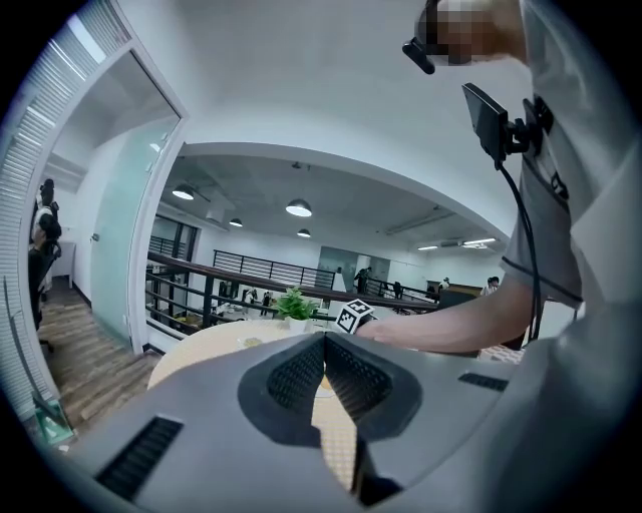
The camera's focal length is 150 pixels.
In terms of distance to the camera, which is greater: the spot at (396, 130) or the spot at (332, 267)? -> the spot at (332, 267)
Relative to the camera, is the spot at (332, 187) nearer than the spot at (256, 222)? Reply YES or NO. -> YES
Tell me if the spot at (235, 151) is nearer to the camera than 3 m. Reply YES or NO. -> YES
The spot at (313, 276) or the spot at (282, 328), farther from camera? -> the spot at (313, 276)
I'd like to know the distance between the spot at (313, 276) and the spot at (396, 130). -> 6.14 m
Judging from the image, how far is the spot at (235, 151) from the spot at (332, 187)? -> 3.12 m
